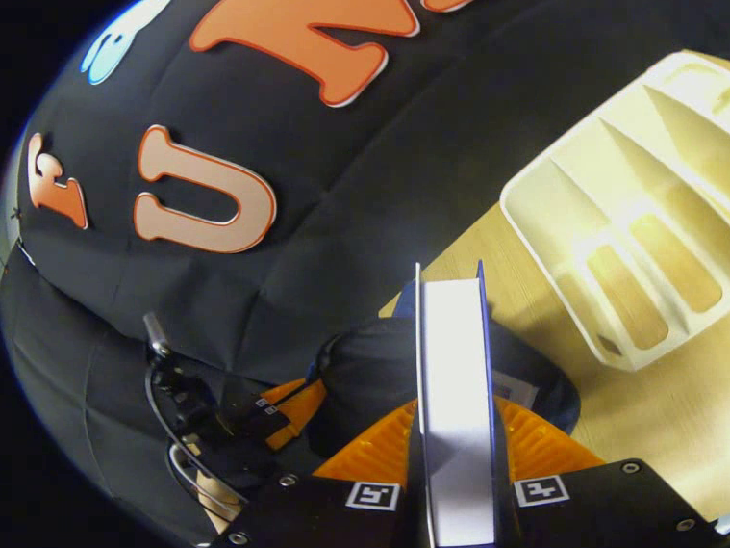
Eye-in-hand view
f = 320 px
The schoolbag at pixel (365, 373) and pixel (515, 445): which one is nearer to the camera? pixel (515, 445)
Report the depth value at pixel (576, 329). 34.0 cm
How far does the camera sit from pixel (631, 282)? 28.0 cm
What's the distance to pixel (666, 222) from the camera position? 24.7 cm
Can you tell if pixel (497, 300) is more than 30 cm away from the camera? (yes/no) yes
